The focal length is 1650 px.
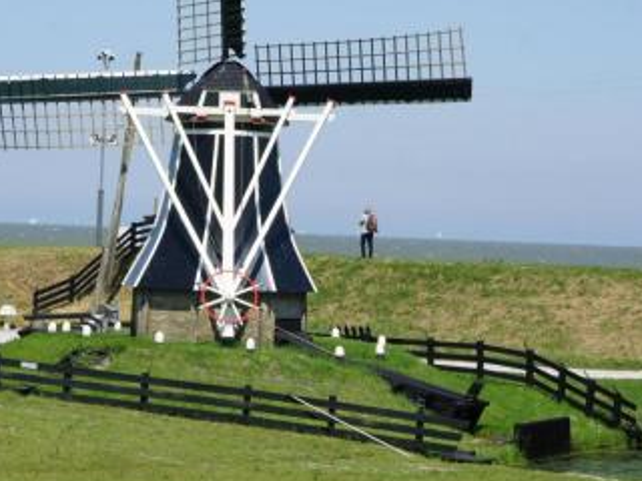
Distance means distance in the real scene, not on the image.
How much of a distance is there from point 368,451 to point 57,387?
8.89m

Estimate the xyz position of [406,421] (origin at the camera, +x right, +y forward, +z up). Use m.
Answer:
(1.95, 38.31, -4.16)

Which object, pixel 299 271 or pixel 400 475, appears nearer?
pixel 400 475

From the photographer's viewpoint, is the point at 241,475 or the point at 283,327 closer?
the point at 241,475

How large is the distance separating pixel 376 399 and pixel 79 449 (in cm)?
1166

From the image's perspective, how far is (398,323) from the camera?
66155mm

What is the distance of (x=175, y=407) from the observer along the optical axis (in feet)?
121

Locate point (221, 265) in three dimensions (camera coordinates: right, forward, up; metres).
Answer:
(-2.62, 43.58, -0.66)

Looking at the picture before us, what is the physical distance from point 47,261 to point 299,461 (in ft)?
146

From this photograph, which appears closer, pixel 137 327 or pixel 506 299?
pixel 137 327

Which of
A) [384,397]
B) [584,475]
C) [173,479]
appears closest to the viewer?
[173,479]

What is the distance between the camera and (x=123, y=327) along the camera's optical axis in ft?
166

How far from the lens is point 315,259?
243ft

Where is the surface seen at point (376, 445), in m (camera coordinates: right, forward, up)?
(1.16, 35.25, -4.34)

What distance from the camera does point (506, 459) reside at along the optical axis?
38235 millimetres

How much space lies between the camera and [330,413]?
36049 mm

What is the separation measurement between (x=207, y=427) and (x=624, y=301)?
32.8m

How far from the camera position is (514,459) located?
38.7m

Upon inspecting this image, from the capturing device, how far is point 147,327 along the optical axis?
44.2 metres

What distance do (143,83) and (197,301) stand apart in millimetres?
7651

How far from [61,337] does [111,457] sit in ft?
46.9

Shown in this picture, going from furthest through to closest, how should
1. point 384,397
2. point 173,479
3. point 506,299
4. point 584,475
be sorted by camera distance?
point 506,299 > point 384,397 > point 584,475 > point 173,479

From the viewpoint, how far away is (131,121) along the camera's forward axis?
1855 inches
